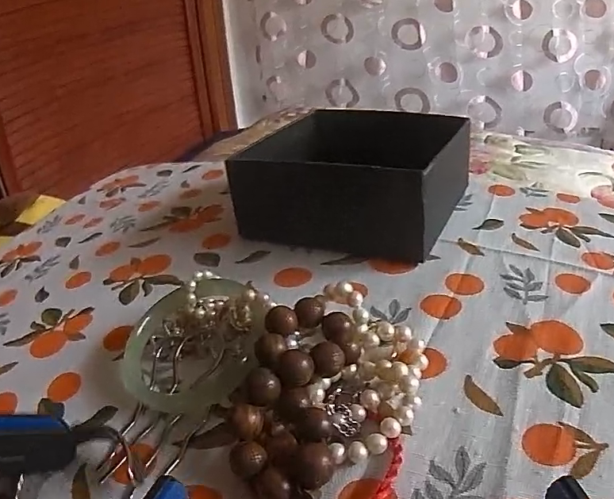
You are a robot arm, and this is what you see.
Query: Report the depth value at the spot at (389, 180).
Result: Approximately 254 mm.
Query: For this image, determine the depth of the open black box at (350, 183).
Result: Approximately 267 mm.
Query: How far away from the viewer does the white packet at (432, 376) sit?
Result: Not in this picture.
